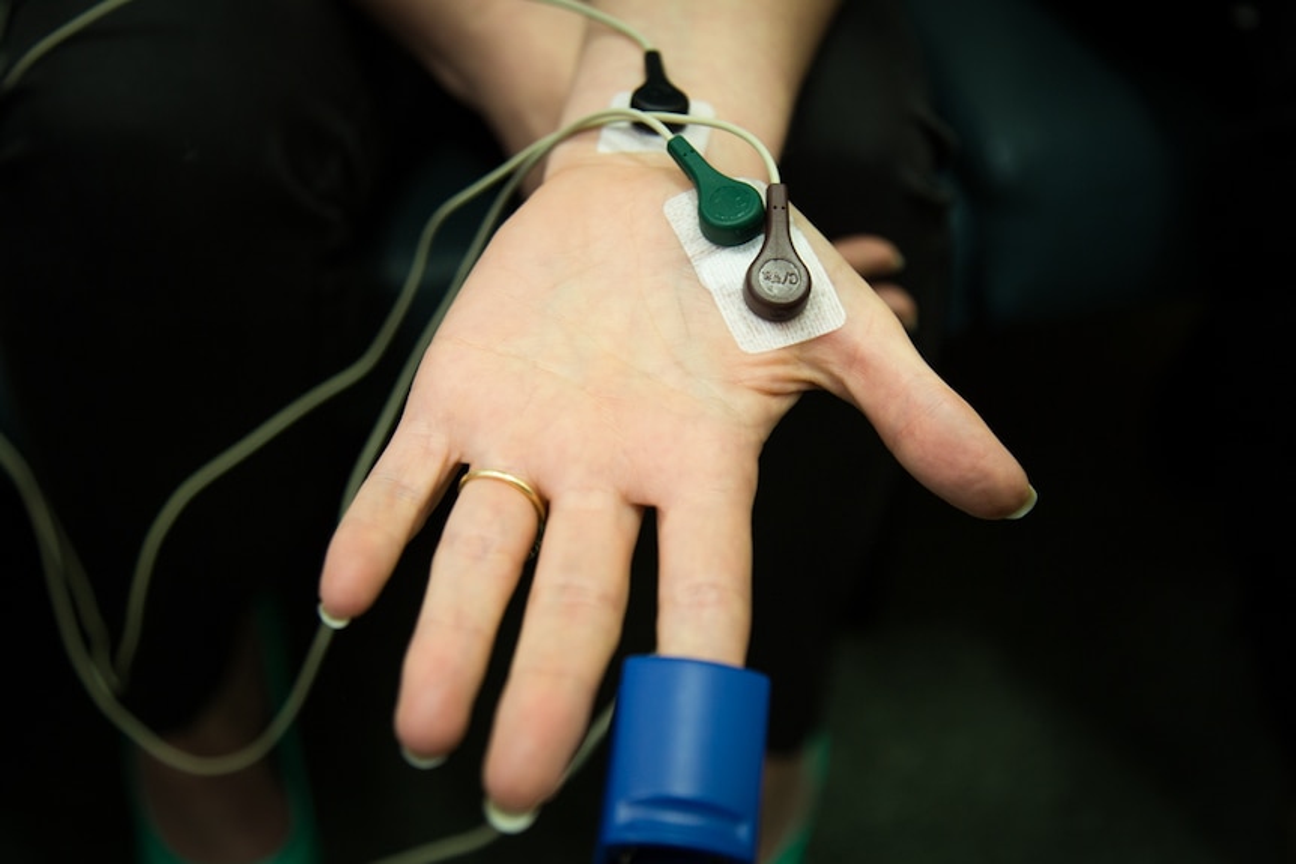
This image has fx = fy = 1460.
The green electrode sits 37 cm from the camera.
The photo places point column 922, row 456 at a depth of 34 cm.
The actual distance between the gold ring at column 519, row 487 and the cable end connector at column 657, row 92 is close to 13 cm.
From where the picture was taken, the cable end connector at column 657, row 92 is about 41 cm away.
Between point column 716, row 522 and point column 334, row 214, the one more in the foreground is point column 716, row 522.
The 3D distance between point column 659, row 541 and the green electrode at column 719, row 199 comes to 9 cm.
